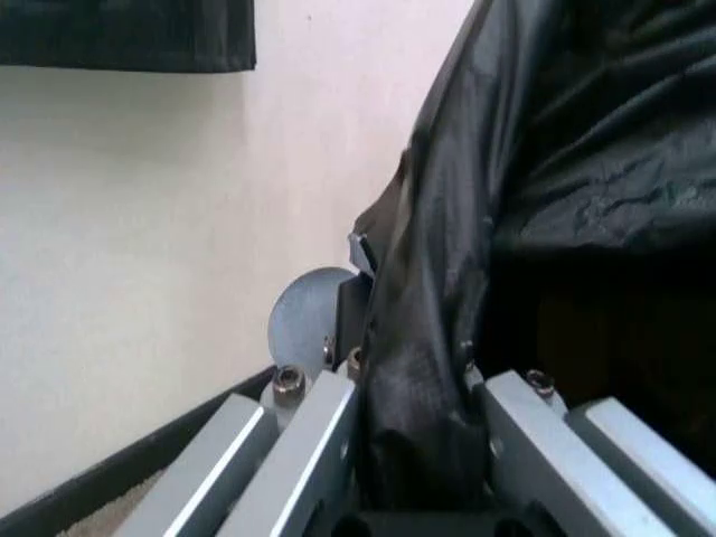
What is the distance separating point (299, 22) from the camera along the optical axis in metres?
0.399

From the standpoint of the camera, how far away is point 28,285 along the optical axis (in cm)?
31.9

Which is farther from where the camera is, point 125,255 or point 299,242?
point 299,242

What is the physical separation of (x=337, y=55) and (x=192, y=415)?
0.408 m

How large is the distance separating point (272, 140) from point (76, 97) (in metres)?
0.189

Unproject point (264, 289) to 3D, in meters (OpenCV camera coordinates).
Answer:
(-0.128, 0.019, 0.512)

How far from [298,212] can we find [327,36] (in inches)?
6.71

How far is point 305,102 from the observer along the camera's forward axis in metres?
0.442

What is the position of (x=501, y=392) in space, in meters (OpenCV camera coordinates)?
(0.033, 0.020, 0.082)

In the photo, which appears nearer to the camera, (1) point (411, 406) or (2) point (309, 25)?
(1) point (411, 406)

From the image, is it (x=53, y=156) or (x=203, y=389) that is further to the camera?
(x=203, y=389)

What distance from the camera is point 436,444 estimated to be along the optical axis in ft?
0.267

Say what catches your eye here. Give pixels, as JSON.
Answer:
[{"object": "black film", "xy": [424, 370]}]

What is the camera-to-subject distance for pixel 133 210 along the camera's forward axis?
358mm

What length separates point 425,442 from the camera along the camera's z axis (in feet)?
0.268

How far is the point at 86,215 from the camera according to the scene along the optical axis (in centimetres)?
33.2

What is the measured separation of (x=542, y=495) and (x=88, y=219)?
39.3 cm

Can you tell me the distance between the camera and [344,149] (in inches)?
20.05
